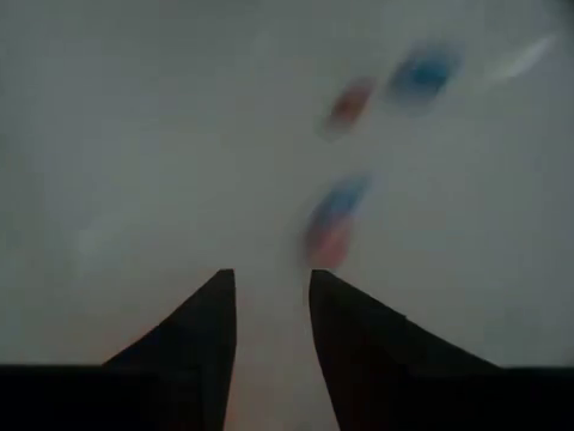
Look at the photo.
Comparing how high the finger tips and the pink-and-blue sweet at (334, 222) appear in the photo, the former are lower.
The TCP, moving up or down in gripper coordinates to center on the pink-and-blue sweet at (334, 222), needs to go 0.04 m down.
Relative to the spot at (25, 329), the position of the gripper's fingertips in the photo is higher.
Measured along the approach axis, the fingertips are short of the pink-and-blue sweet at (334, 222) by 0.16 m.
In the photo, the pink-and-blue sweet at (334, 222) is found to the right of the gripper.
